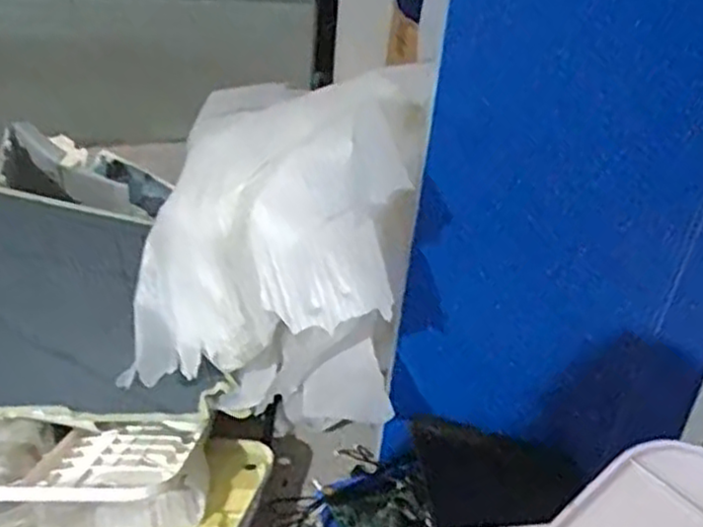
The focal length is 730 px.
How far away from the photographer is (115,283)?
1.18 metres

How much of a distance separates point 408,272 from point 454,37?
13.88 inches

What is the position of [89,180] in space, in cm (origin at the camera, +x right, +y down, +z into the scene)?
(-44.9, -14.3, 125.3)

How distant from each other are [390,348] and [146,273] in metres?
0.39

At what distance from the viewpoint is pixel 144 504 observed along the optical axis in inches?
40.50

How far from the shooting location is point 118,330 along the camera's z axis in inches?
46.85

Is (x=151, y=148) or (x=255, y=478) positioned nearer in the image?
(x=255, y=478)

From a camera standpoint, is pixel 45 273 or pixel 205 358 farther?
pixel 45 273

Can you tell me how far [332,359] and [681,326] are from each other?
523mm

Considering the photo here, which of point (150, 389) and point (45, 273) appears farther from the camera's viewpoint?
point (45, 273)

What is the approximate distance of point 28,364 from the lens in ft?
3.72

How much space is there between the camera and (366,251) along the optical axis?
32.41 inches

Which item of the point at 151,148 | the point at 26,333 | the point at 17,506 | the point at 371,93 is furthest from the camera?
the point at 151,148

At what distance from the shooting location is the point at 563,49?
0.91 m

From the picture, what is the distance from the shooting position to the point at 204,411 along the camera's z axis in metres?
1.12

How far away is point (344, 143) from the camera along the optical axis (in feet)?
2.60

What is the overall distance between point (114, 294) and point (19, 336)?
154 millimetres

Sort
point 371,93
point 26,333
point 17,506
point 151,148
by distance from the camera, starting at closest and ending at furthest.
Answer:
point 371,93 → point 17,506 → point 26,333 → point 151,148

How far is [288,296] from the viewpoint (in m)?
0.87

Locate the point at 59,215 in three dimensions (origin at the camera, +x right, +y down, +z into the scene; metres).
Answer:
(-0.457, -0.075, 1.142)

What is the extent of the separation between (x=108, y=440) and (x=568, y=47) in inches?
34.59

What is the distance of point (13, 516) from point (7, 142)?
570mm

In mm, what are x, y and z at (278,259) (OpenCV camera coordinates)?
(-85, -5, 858)
